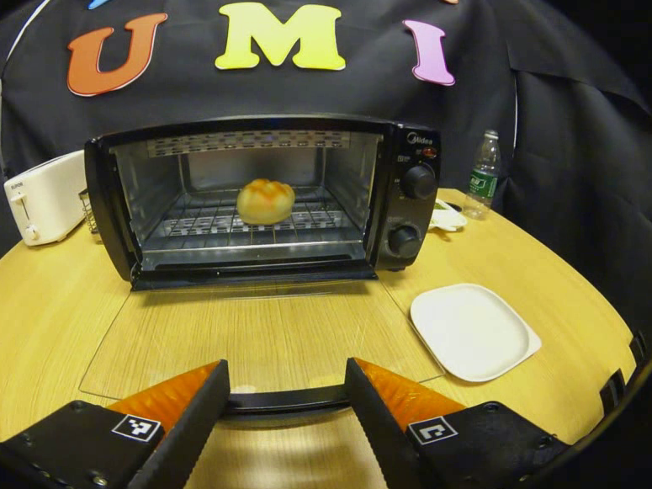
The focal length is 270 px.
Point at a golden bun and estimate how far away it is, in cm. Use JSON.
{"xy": [265, 200], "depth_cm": 28.7}
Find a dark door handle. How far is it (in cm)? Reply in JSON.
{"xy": [285, 401], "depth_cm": 14.2}
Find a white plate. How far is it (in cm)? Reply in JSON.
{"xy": [473, 332], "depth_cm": 21.4}
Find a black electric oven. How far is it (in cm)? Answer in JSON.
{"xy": [416, 187], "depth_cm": 21.6}
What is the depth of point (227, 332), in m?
0.228
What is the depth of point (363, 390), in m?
0.108
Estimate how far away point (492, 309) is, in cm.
23.3
